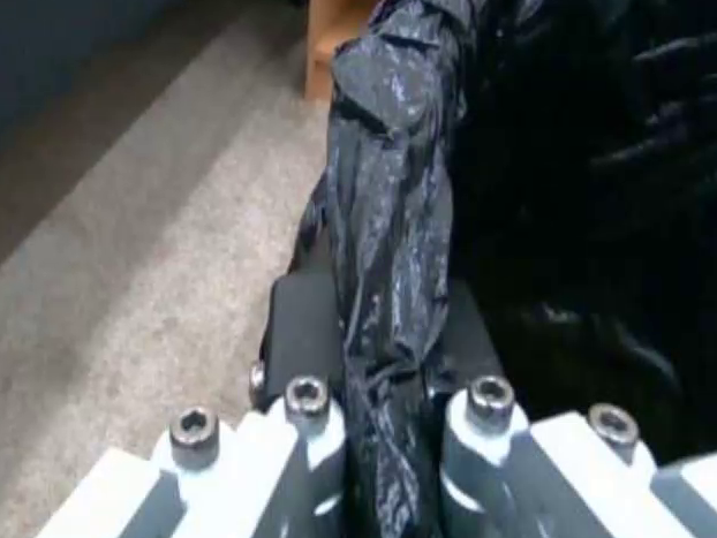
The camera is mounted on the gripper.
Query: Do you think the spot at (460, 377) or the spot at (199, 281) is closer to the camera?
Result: the spot at (460, 377)
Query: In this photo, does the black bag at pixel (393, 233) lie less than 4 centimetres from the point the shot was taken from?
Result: no
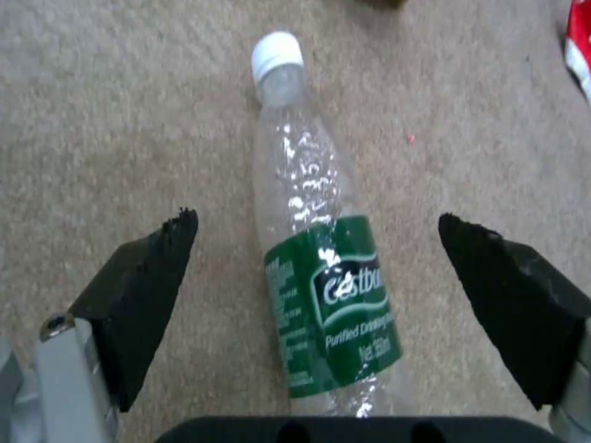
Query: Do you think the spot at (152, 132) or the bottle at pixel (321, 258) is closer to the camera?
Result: the bottle at pixel (321, 258)
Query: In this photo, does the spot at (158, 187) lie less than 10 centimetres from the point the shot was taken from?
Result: no
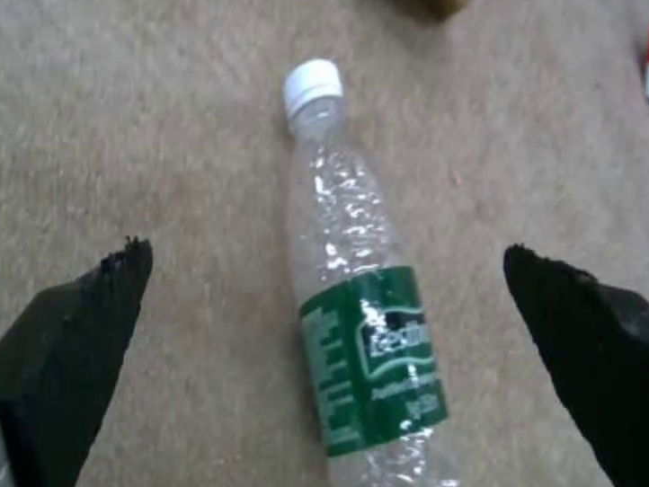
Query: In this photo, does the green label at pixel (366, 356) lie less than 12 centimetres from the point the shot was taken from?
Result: no
